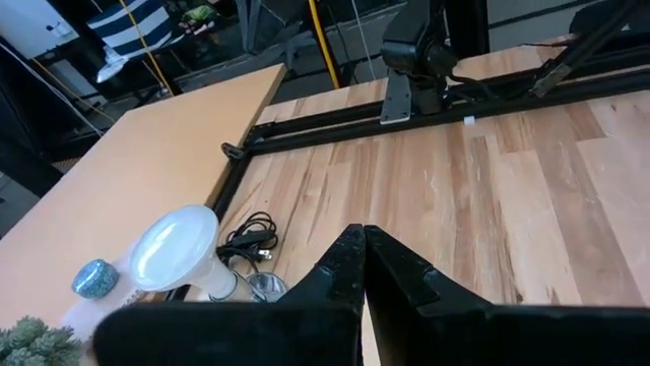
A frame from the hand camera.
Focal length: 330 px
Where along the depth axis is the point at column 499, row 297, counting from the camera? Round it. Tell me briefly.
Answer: 0.33 meters or so.
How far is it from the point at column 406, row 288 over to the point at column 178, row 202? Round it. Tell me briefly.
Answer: 0.69 meters
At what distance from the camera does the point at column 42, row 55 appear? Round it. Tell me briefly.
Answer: 3.51 meters, roughly.
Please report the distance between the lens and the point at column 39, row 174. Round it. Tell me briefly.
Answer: Around 1.37 meters.
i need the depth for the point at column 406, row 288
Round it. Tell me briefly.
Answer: Close to 0.07 meters.
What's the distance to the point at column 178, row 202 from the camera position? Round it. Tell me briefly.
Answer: The point at column 178, row 202 sits about 0.68 meters away.
